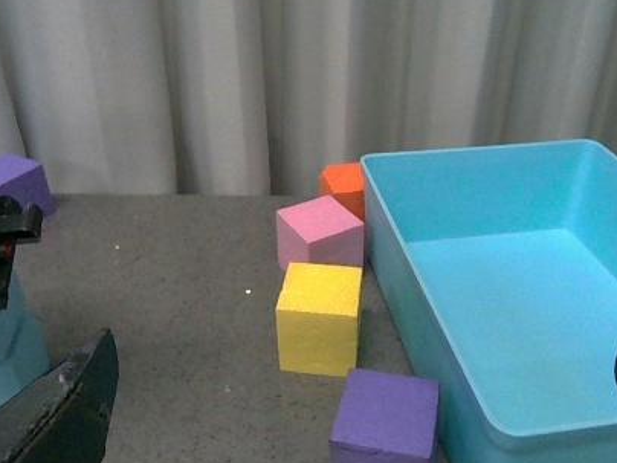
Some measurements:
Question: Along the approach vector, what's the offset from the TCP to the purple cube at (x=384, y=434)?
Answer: 0.159 m ahead.

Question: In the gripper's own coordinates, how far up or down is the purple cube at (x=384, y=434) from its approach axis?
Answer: You'd move 0.214 m down.

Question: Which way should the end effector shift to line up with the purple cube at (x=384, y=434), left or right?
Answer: Should be right.

